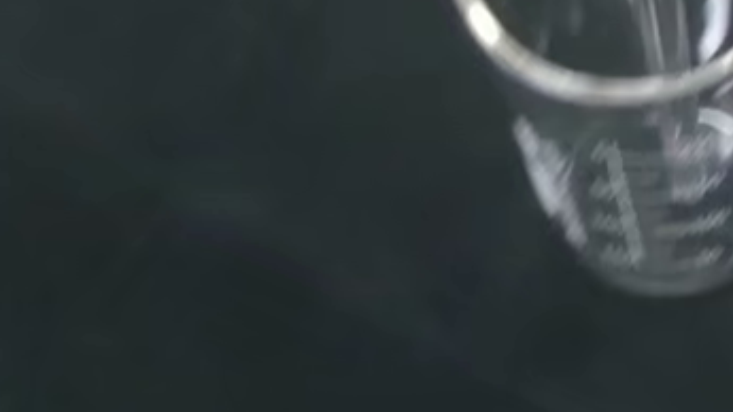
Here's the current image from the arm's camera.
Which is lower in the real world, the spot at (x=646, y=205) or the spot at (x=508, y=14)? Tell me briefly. The spot at (x=646, y=205) is lower.
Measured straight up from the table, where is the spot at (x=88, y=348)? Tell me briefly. It's 0.0cm up.
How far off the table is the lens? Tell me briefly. It's 30.5cm up.
